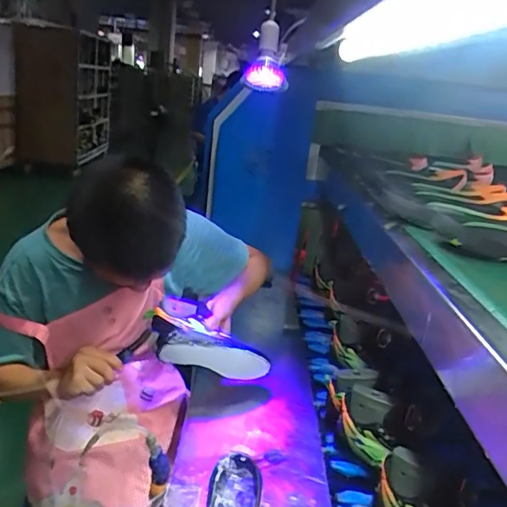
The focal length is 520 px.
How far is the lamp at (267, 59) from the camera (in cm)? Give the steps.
Opposite edges: (266, 20), (276, 91)
Real size across the view ≈ 13.3 cm
Size in the image = sqrt((276 - 266)^2 + (91 - 20)^2) = 72 px
Distance from the camera = focal length * real size / size in the image = 520 * 13.3 / 72 = 96.1 cm
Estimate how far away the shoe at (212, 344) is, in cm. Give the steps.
Opposite edges: (152, 328), (270, 365)
Real size across the view ≈ 23.1 cm
Size in the image = sqrt((270 - 152)^2 + (365 - 328)^2) = 124 px
Distance from the camera = focal length * real size / size in the image = 520 * 23.1 / 124 = 96.9 cm
